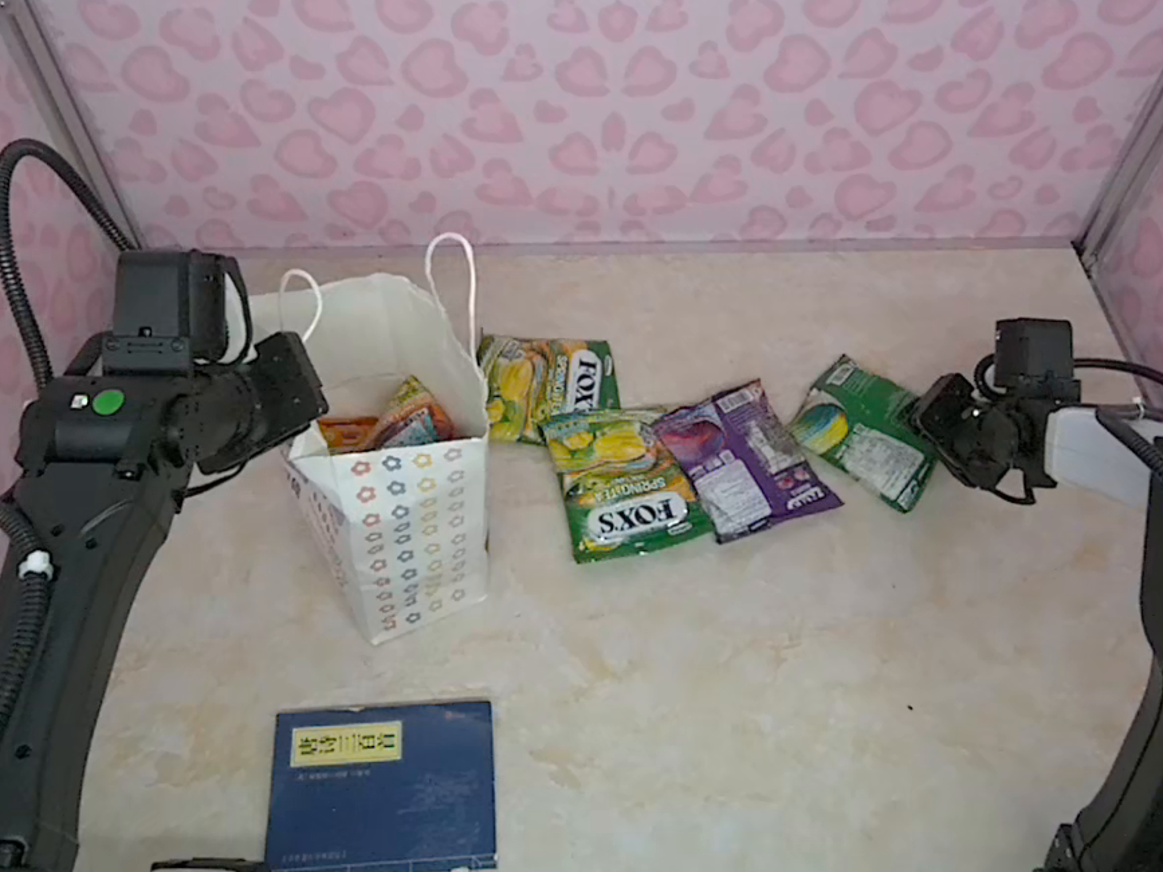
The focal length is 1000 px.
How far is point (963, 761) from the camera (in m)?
0.85
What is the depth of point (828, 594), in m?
0.95
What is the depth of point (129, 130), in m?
1.12
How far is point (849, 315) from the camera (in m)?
1.17
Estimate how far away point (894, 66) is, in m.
1.08
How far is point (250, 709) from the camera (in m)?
0.88
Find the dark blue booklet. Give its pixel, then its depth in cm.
(404, 770), 83.3 cm
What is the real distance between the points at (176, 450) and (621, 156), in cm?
74.6
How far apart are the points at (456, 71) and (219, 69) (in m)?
0.25
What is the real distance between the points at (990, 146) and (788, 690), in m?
0.67
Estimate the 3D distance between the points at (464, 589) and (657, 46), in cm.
58.8
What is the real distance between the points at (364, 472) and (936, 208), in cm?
81.9
